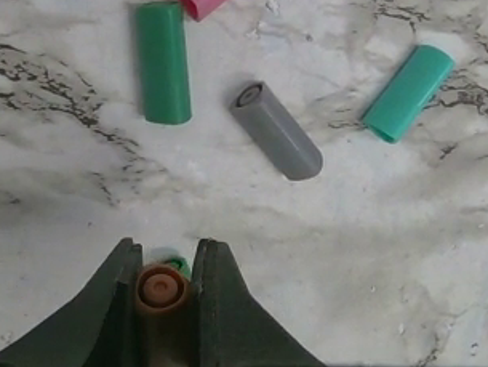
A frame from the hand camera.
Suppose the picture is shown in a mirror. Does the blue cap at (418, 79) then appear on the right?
no
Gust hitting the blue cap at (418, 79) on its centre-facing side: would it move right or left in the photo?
right
